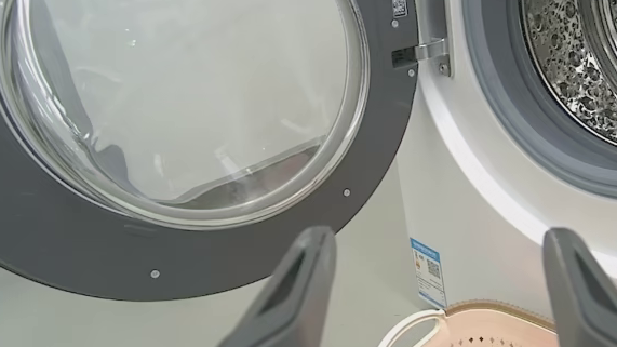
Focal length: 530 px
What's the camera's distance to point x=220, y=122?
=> 45.5 centimeters
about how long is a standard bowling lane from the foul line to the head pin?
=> it's 60 feet, or about 18.3 metres.
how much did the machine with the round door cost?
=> can't tell from the photo
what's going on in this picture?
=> a gripper's two grey fingers are in front of a white front-loading washer or dryer with its round door open, and a pinkish basket sits below.
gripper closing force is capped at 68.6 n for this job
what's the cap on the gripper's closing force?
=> the closing force is capped at 68.6 n.
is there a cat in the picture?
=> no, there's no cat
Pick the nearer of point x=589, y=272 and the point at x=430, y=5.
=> Point x=589, y=272
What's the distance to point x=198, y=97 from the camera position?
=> 44.5 centimeters
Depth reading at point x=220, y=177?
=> 46.7 centimeters
